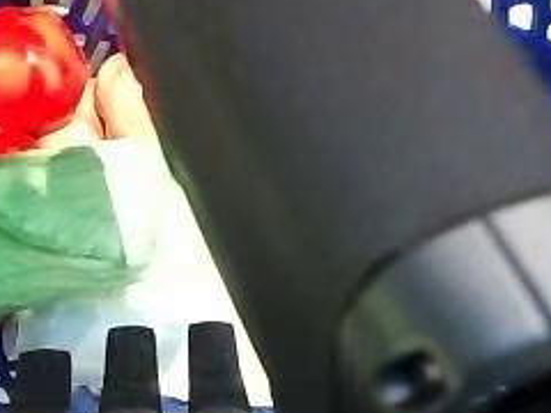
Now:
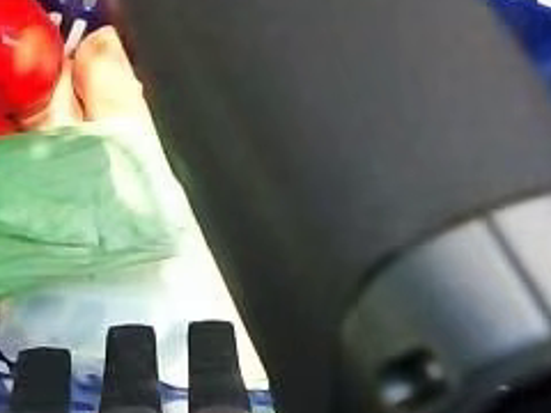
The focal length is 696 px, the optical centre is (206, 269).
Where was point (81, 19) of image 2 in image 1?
[104, 41]
